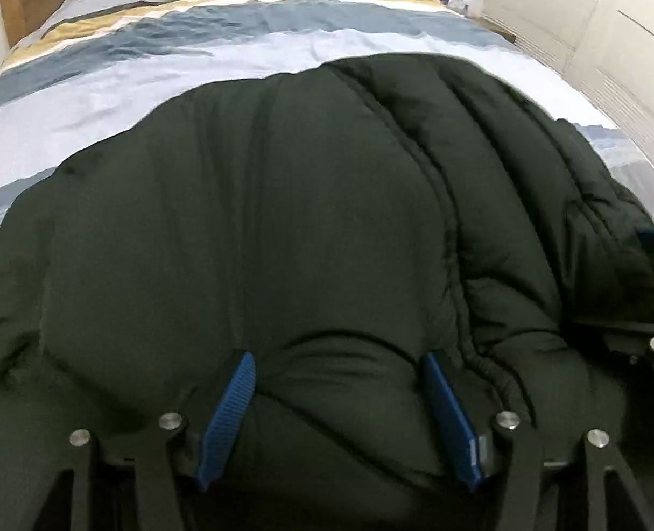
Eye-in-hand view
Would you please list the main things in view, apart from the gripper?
Dark green padded item, striped bedding
How far off is the bed at (182,51) from whoever took this picture in inches?
Estimated at 16.2 inches.
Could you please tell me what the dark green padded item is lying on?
The dark green padded item is lying on the striped bedding.
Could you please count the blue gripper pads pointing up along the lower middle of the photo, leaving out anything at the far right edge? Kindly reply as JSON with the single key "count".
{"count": 2}
